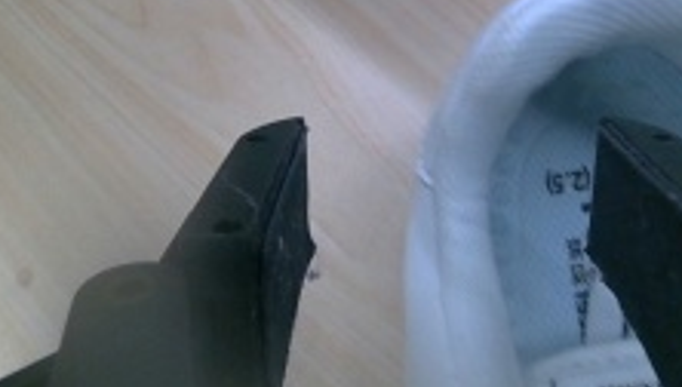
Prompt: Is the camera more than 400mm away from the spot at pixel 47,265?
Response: No

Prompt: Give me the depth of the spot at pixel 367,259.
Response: Estimated at 20.7cm.

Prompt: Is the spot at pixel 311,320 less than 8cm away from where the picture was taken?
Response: No

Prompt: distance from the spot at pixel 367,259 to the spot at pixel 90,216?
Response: approx 9.5cm

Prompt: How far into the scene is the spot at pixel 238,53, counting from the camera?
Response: 22.7cm, roughly.

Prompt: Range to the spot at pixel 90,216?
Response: Approximately 23.0cm.

